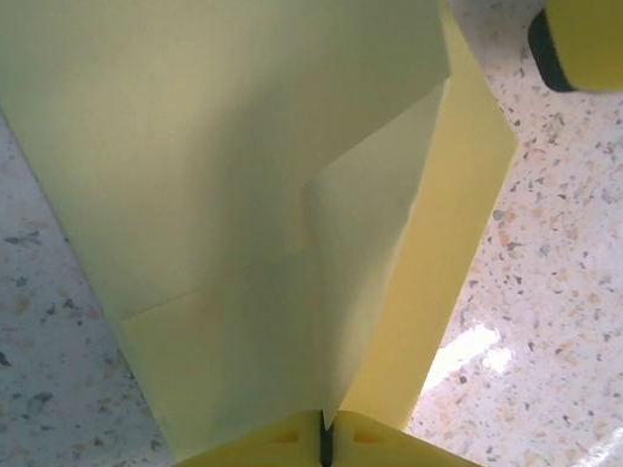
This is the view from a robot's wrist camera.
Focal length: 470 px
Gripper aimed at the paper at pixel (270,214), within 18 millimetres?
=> no
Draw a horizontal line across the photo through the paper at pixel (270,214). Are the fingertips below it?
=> Yes.
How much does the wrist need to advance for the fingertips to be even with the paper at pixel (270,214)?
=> The paper at pixel (270,214): 3.5 centimetres.
